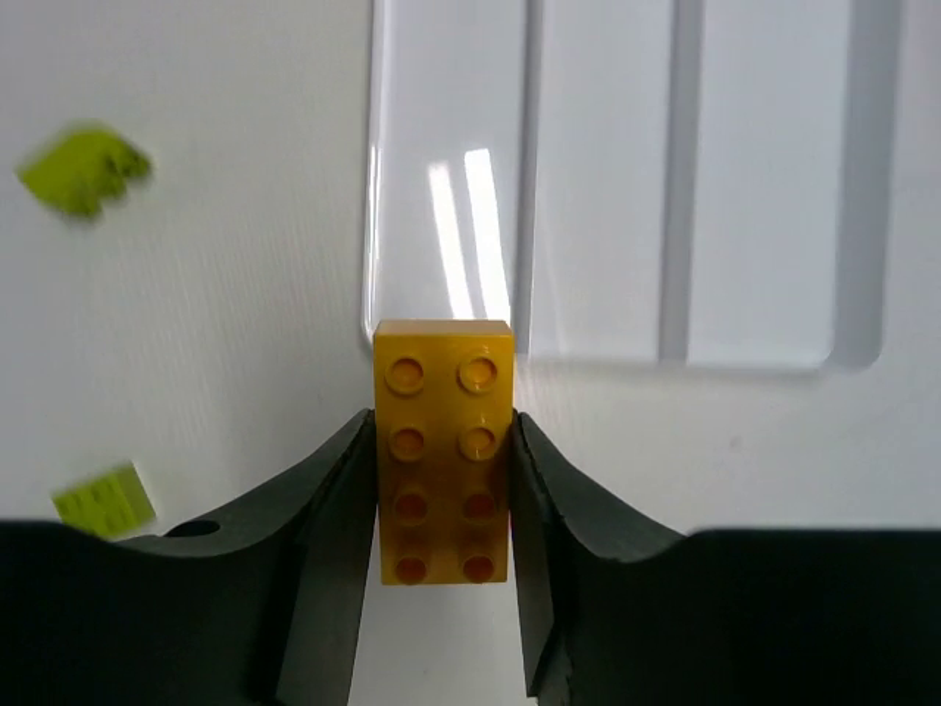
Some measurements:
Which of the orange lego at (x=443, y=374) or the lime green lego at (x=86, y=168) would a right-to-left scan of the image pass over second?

The lime green lego.

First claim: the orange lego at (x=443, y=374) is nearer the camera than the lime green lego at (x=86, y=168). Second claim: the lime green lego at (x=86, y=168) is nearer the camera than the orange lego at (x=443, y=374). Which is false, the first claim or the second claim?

The second claim.

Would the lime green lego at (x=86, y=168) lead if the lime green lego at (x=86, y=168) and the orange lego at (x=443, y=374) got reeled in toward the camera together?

No.

